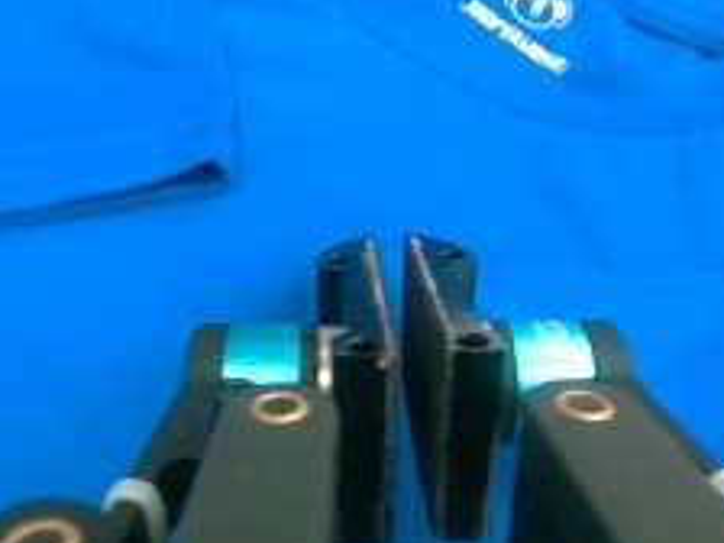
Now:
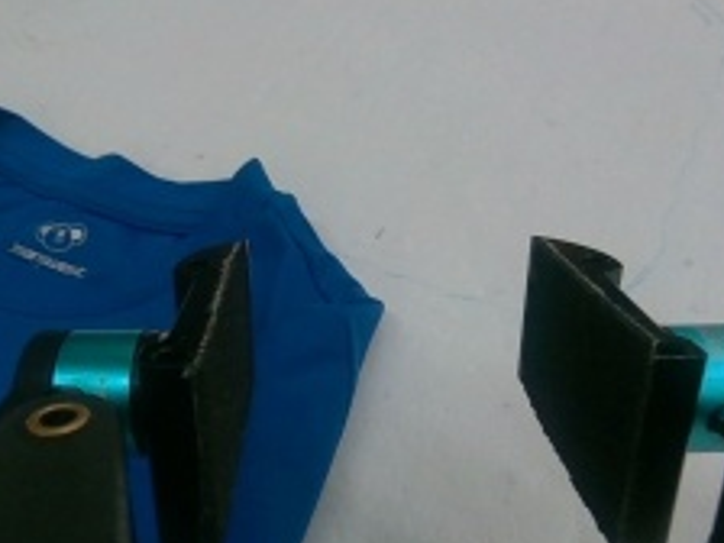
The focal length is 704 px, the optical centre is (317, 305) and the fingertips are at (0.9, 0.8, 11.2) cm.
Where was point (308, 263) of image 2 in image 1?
out of view
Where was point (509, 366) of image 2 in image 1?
out of view
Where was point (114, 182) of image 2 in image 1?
out of view
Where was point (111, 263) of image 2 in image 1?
[603, 63]
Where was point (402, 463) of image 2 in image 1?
out of view
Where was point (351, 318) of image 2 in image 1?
out of view
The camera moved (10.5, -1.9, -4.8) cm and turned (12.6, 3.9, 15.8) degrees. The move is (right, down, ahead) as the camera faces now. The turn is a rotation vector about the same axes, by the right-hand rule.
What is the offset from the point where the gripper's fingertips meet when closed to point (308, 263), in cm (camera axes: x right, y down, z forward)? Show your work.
Same point in image 1: out of view, so can't triangulate
Depth ≈ 19.8 cm
Right of the camera = (x − centre x) × depth / focal length = (308 − 317) × 19.8 / 704 = -0.3 cm
Down from the camera = (y − centre y) × depth / focal length = (263 − 305) × 19.8 / 704 = -1.2 cm
Offset = (right, down, depth) − fingertips = (-0.3, -1.2, 19.8) − (0.9, 0.8, 11.2) = (-1.2, -2.0, 8.6) cm
Would the fingertips close on that exact spot? no
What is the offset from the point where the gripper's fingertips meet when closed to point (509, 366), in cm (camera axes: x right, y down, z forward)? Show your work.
Same point in image 1: out of view, so can't triangulate
Depth ≈ 18.1 cm
Right of the camera = (x − centre x) × depth / focal length = (509 − 317) × 18.1 / 704 = 4.9 cm
Down from the camera = (y − centre y) × depth / focal length = (366 − 305) × 18.1 / 704 = 1.6 cm
Offset = (right, down, depth) − fingertips = (4.9, 1.6, 18.1) − (0.9, 0.8, 11.2) = (4.0, 0.8, 6.9) cm
Would the fingertips close on that exact spot? no
